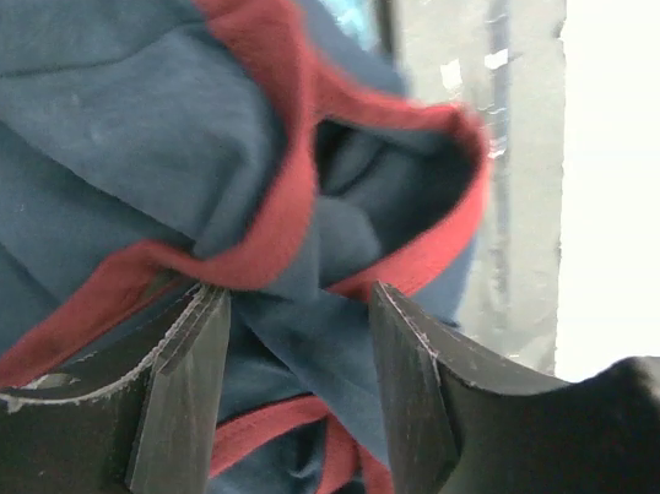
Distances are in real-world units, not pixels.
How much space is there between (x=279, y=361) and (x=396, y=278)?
0.142 ft

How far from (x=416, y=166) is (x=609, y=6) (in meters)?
0.188

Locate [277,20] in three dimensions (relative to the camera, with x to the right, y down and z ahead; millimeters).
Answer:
(-13, -55, 115)

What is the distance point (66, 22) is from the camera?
0.359ft

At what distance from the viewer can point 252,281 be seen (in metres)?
0.122

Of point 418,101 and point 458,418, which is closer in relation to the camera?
point 458,418

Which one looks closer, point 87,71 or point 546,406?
point 546,406

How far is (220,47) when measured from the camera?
119 mm

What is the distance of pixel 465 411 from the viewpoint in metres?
0.065

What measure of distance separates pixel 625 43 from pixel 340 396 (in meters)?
0.259

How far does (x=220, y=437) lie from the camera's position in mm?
144

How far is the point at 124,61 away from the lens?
0.114 meters

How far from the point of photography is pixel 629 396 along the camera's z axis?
3.8 centimetres

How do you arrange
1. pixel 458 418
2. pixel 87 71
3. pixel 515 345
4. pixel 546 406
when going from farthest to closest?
1. pixel 515 345
2. pixel 87 71
3. pixel 458 418
4. pixel 546 406

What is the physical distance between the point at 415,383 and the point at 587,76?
0.250m

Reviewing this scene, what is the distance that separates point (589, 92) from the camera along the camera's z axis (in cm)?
27.3

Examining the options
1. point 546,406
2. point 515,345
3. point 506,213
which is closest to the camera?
point 546,406

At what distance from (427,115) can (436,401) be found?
0.096 m

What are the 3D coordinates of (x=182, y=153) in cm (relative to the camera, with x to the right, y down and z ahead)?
(-3.6, -2.3, 11.5)

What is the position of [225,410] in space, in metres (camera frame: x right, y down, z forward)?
(-0.032, 0.050, 0.146)

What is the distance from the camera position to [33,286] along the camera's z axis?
0.142 m

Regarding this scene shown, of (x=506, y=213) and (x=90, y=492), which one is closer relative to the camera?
(x=90, y=492)
